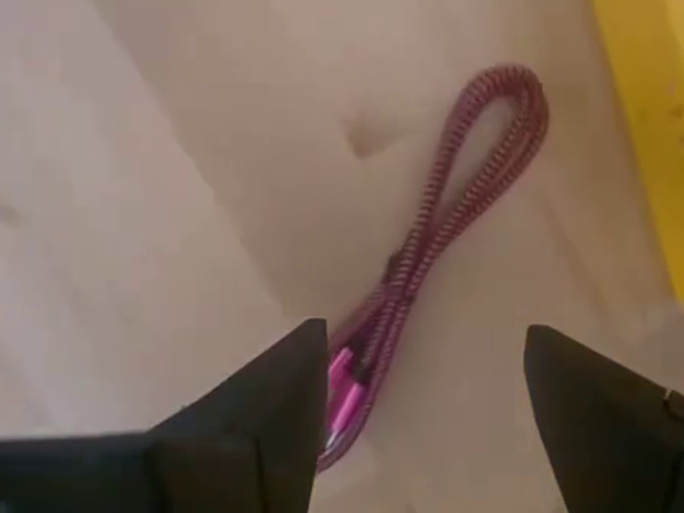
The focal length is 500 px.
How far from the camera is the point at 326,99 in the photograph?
0.163 m

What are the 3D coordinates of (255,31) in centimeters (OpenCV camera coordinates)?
(-2.7, -7.2, 16.4)

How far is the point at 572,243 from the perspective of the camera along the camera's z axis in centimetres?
15.9

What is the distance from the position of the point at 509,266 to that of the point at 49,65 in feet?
0.544

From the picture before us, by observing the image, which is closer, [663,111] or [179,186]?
[663,111]

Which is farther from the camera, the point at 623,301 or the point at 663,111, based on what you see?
the point at 623,301

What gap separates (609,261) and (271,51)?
0.131 metres

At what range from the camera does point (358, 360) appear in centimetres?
16.5

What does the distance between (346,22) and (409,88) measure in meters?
0.029

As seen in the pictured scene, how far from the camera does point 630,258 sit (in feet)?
0.517

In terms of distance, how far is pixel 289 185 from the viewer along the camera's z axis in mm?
169

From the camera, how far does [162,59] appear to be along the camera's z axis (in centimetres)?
16.8

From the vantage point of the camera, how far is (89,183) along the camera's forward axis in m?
0.177

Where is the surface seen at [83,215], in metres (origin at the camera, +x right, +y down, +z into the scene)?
(-0.087, -0.014, 0.179)

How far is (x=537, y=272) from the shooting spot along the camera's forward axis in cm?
16.2

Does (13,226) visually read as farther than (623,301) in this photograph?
Yes

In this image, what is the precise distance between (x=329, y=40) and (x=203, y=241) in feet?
0.257
